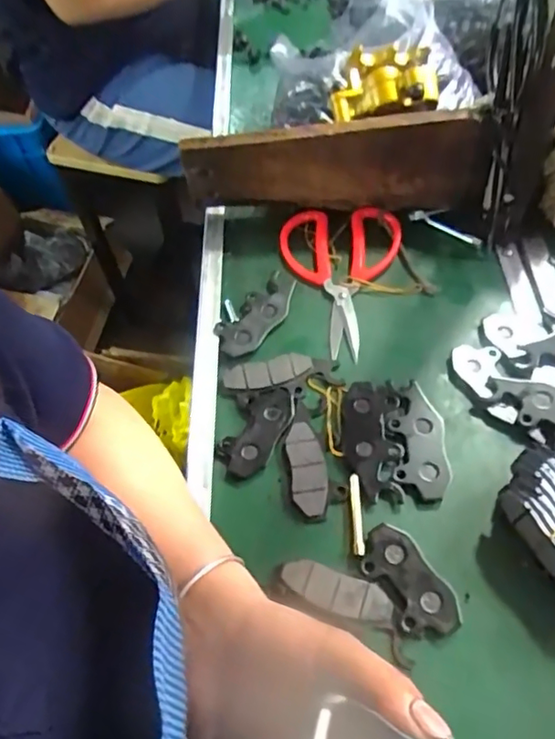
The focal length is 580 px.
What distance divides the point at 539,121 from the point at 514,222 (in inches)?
4.19

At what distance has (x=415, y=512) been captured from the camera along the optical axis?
15.88 inches

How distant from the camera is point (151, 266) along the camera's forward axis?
157.8cm

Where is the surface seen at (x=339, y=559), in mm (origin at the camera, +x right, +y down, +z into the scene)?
(41, 128, 391)

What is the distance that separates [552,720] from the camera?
330 mm

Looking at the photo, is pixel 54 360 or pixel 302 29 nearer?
pixel 54 360

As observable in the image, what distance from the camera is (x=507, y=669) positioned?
348 mm

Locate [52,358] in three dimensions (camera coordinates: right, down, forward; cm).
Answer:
(-13.4, -0.7, 34.6)

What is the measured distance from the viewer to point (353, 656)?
24.1 centimetres

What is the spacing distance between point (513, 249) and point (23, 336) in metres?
0.42

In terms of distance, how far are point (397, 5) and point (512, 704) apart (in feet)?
2.09

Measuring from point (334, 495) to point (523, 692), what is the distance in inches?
6.32

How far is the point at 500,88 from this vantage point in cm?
49.8

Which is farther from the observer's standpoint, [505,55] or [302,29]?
[302,29]

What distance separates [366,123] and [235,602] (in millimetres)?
399

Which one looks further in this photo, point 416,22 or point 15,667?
point 416,22

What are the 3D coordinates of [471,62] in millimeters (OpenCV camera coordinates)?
(204, -323, 614)

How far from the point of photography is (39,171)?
4.836 ft

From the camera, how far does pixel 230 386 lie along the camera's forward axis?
0.47 metres

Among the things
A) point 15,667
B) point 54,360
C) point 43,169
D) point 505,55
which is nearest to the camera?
point 15,667

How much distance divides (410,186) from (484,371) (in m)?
0.21

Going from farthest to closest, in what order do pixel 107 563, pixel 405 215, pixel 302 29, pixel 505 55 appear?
pixel 302 29 → pixel 405 215 → pixel 505 55 → pixel 107 563

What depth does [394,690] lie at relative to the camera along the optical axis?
8.84 inches
